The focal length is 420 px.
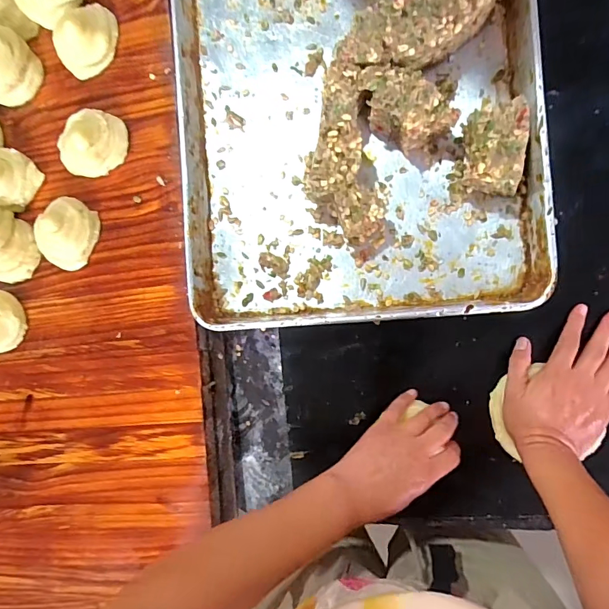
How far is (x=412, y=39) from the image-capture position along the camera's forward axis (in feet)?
1.483

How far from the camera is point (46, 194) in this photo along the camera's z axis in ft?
1.851

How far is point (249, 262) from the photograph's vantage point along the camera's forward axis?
540 millimetres

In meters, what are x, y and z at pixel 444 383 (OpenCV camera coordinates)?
(0.165, 0.094, 0.500)

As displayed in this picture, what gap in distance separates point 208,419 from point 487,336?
346 mm

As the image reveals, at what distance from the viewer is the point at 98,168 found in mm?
532

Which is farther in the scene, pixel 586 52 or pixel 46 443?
pixel 46 443

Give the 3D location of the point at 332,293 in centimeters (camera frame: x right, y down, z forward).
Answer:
(3.4, -1.4, 51.5)

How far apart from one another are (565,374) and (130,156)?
0.568m

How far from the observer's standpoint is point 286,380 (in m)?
0.536

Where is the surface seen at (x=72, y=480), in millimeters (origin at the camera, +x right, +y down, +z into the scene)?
(-299, 227, 551)

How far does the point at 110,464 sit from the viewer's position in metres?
0.535

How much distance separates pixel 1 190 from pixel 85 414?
30.3 centimetres

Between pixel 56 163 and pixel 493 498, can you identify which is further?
pixel 56 163

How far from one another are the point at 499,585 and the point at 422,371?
255 millimetres

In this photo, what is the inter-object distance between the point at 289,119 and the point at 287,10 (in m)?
0.138

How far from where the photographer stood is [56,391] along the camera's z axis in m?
0.553

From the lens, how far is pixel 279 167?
1.757 ft

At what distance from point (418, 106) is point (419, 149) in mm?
63

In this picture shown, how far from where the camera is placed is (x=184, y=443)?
1.690 ft
